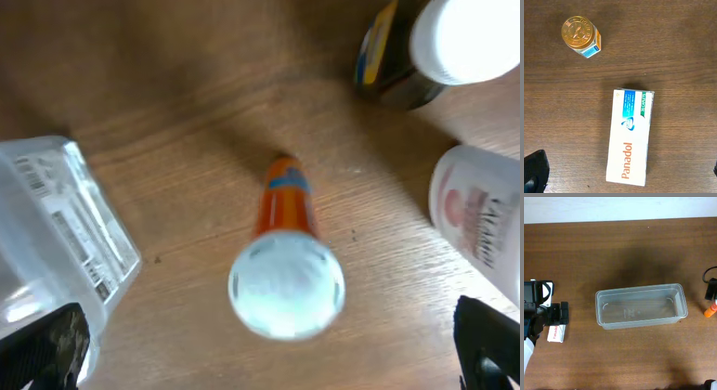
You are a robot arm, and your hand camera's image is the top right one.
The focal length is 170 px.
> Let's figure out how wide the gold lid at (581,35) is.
roughly 3.9 cm
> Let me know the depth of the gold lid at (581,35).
roughly 20.9 cm
